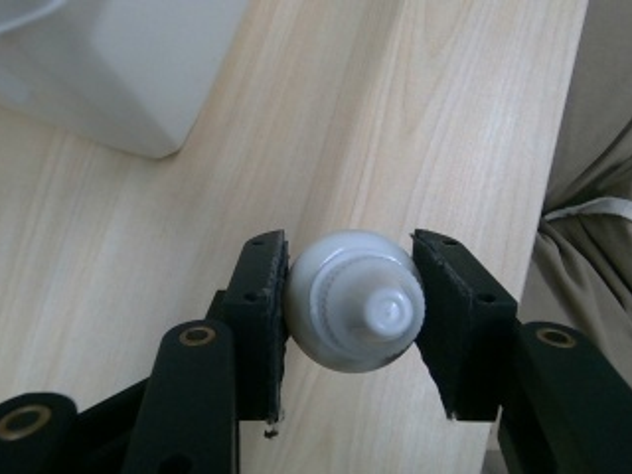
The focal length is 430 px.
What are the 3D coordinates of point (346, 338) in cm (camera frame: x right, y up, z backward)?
(0.6, -2.0, -8.3)

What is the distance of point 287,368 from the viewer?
18.7cm

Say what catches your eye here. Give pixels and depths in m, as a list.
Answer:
- bin (91, 68): 0.110 m
- small white bottle (352, 320): 0.081 m

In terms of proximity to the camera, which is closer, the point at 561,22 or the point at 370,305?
the point at 370,305

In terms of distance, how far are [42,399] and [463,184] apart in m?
0.18

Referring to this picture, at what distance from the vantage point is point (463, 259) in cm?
8.9

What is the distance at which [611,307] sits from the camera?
0.928ft

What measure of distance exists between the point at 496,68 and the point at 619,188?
171mm

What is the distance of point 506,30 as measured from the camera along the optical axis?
0.21 meters

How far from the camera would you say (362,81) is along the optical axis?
7.98 inches

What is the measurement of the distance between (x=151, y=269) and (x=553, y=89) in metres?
0.21

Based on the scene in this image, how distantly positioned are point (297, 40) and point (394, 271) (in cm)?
15.9

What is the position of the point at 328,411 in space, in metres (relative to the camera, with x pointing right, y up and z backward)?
(0.006, -0.076, -0.185)

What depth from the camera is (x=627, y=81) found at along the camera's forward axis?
309 millimetres

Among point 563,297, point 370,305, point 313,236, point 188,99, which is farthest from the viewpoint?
point 563,297

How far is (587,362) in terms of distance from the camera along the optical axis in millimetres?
63

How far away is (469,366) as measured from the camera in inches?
3.01

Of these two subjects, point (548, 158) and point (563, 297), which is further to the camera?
point (563, 297)
